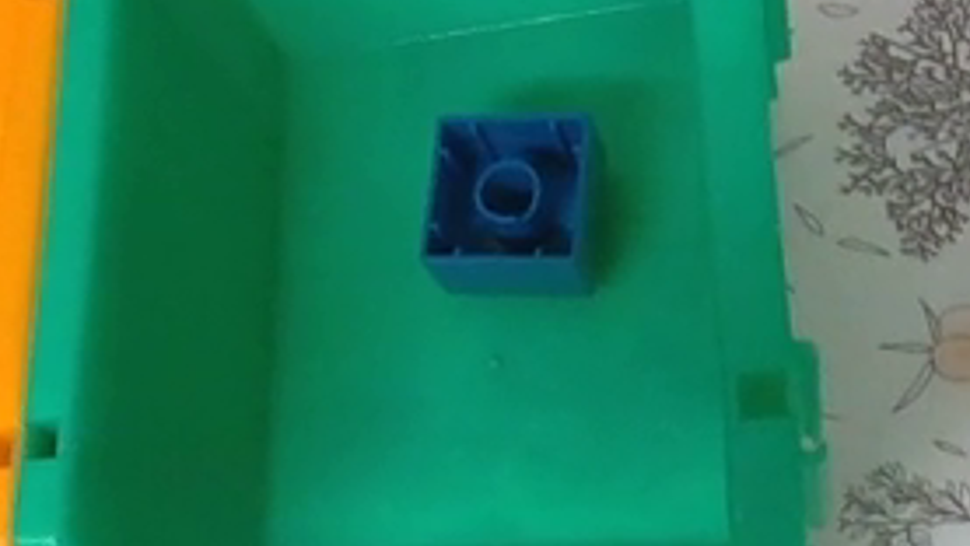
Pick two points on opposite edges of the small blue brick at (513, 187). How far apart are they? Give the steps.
Actual span ≈ 3.5 cm
Edges: (513, 117), (513, 292)
Span in the image = 292 − 117 = 175 px
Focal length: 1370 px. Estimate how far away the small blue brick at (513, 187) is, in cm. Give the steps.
Distance from the camera = focal length × actual span ÷ span in the image = 1370 × 3.5 ÷ 175 = 27.4 cm
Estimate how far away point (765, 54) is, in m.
0.20
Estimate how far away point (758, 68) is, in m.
0.20
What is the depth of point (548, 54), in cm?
29.8
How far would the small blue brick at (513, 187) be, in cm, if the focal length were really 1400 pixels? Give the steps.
Distance from the camera = focal length × actual span ÷ span in the image = 1400 × 3.5 ÷ 175 = 28.0 cm
